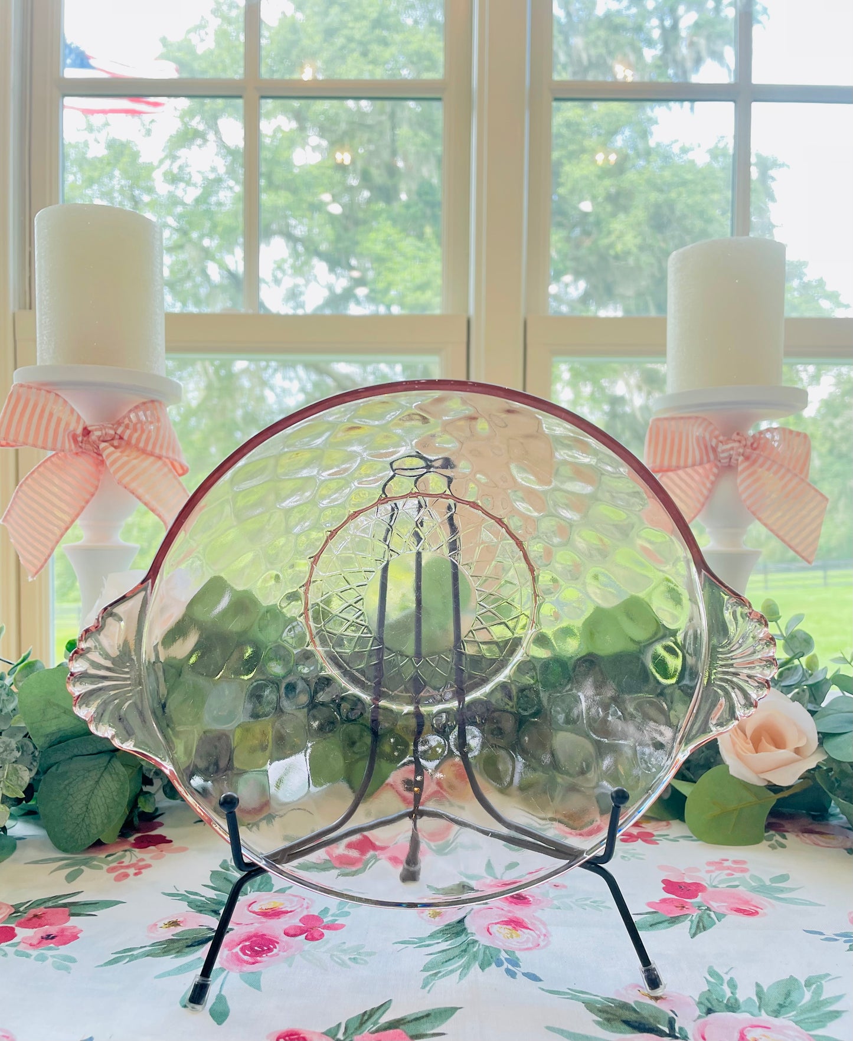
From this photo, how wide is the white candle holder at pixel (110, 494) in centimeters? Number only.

9.6

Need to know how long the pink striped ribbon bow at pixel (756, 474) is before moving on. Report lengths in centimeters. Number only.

11.8

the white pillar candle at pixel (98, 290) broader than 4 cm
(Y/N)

Y

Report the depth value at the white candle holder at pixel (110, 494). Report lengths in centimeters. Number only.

63.5

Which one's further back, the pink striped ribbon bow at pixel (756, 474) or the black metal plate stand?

pink striped ribbon bow

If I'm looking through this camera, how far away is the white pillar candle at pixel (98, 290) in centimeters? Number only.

60.1

